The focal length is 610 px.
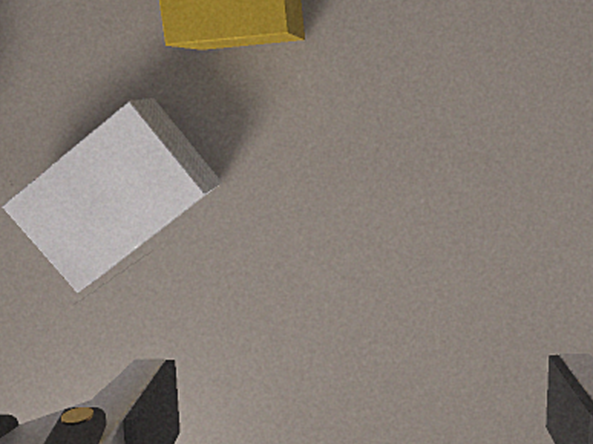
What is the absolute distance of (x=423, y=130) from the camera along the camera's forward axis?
0.781 feet

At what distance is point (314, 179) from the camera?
24.9cm

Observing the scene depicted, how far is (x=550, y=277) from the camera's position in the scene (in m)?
0.245

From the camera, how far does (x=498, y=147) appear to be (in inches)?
9.27

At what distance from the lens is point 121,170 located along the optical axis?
9.21 inches

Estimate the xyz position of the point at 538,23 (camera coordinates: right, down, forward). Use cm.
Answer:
(9.3, -7.6, 22.2)

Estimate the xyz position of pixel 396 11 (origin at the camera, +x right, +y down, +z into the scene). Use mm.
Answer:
(38, -82, 229)

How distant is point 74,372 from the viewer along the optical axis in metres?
0.286

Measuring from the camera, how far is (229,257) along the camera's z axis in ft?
0.862

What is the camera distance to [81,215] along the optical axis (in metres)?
0.240

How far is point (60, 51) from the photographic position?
251 mm

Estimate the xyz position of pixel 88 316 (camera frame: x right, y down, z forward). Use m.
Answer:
(-0.090, 0.041, 0.278)
